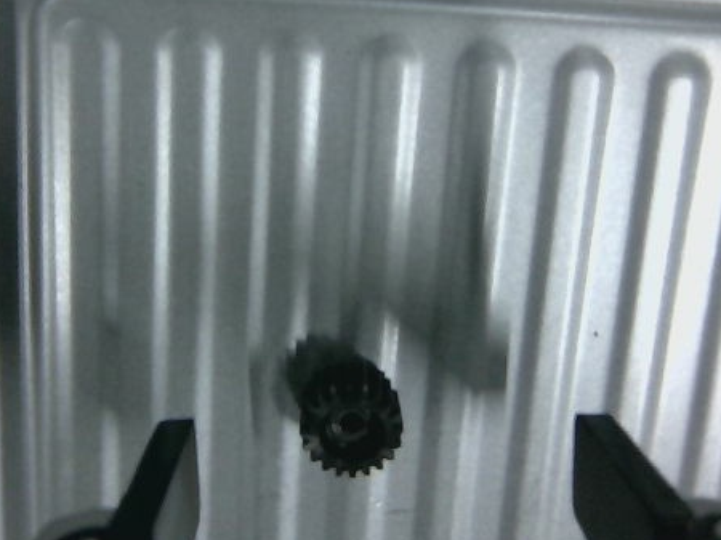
[request] I'm curious how wide the small toothed gear at (x=350, y=420) is. Tell me briefly.
[reply] 2.2 centimeters, roughly.
